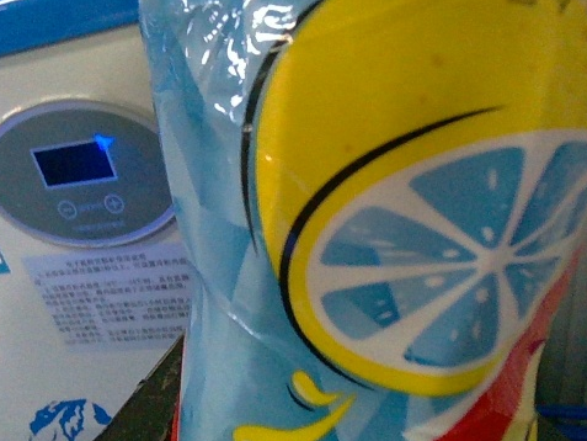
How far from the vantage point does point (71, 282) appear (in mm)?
241

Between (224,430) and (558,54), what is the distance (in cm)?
6.4

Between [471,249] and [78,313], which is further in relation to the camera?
[78,313]

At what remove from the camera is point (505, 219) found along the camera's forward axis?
0.06 meters

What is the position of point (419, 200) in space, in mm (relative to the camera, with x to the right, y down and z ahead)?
(15, -2, 60)

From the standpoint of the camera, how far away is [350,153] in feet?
0.19

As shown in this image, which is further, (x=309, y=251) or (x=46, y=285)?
(x=46, y=285)

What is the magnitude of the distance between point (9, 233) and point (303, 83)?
0.727 ft

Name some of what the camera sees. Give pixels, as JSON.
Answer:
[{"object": "drink", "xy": [390, 223]}]

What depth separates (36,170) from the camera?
20.9 cm

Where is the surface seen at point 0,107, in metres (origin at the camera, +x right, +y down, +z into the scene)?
(-0.127, -0.049, 0.204)

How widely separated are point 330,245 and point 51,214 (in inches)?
7.71

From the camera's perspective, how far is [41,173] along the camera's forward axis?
20.9 cm

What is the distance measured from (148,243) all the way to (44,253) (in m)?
0.05

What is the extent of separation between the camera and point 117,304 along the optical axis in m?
0.25

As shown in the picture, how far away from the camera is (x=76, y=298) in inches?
9.67

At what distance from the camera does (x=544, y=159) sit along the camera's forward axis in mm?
63
